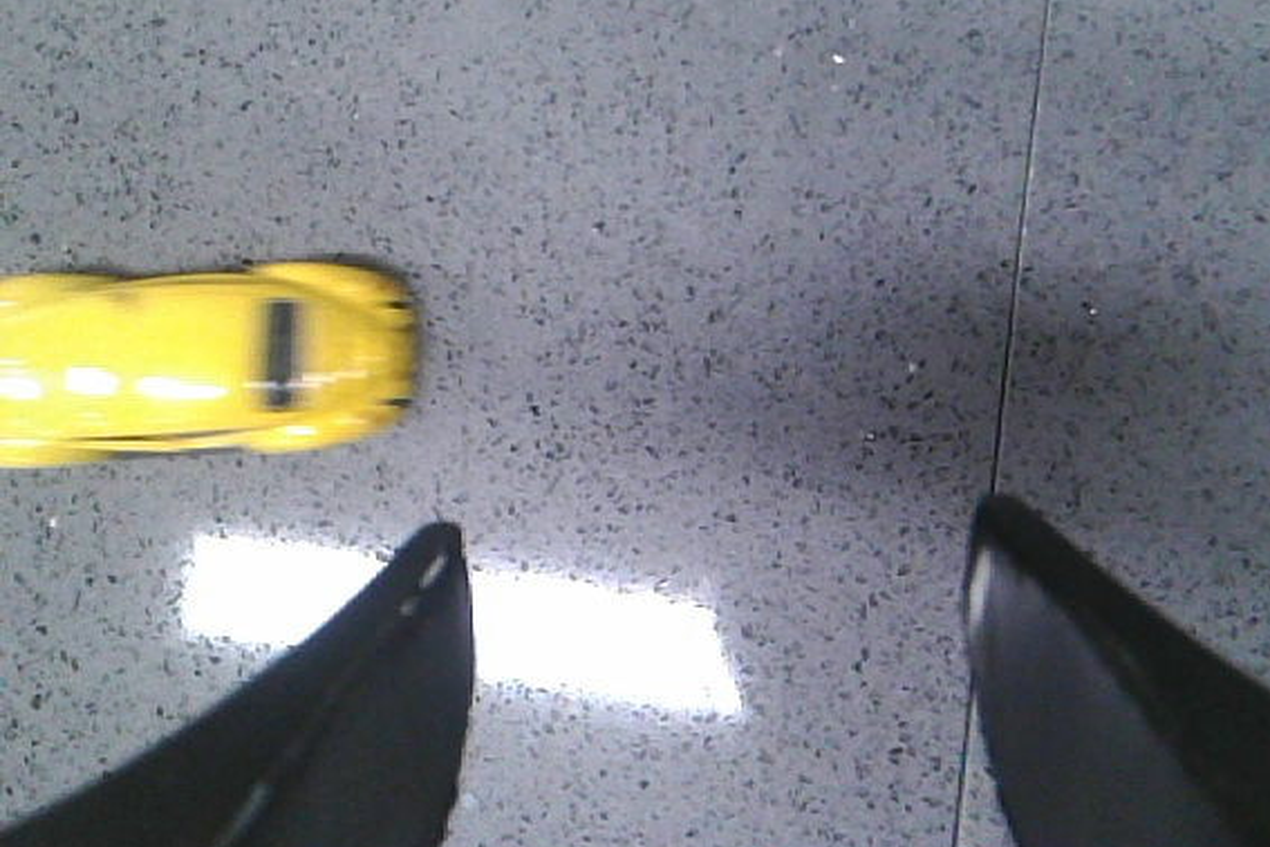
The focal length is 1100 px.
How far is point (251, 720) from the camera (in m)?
0.078
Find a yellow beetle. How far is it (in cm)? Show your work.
Location: (281, 357)
Opposite edges: (201, 273), (209, 448)
Size in pixels = √((209 - 201)² + (448 - 273)²) = 175 px
Physical size ≈ 4.4 cm
Distance = focal length · physical size / size in pixels = 1100 · 4.4 / 175 = 27.7 cm
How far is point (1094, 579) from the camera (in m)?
0.094
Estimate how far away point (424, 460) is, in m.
0.286
